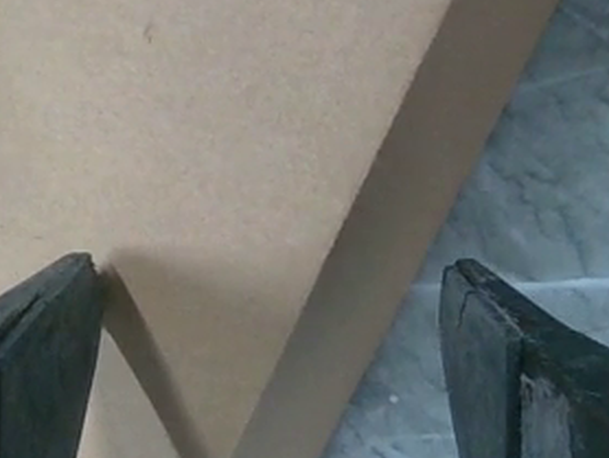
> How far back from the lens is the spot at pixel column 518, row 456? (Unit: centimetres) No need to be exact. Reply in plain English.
The spot at pixel column 518, row 456 sits 10 cm from the camera.
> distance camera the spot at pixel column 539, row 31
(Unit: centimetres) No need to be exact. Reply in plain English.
The spot at pixel column 539, row 31 sits 17 cm from the camera.
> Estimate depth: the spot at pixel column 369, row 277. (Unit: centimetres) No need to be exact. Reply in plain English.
The camera is separated from the spot at pixel column 369, row 277 by 16 cm.
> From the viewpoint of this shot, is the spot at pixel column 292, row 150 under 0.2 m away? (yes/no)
Yes
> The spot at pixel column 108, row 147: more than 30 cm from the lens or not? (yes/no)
No
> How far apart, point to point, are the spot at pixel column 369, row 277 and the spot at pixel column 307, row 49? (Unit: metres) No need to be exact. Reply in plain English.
Going straight from the spot at pixel column 369, row 277 to the spot at pixel column 307, row 49 covers 0.05 m.
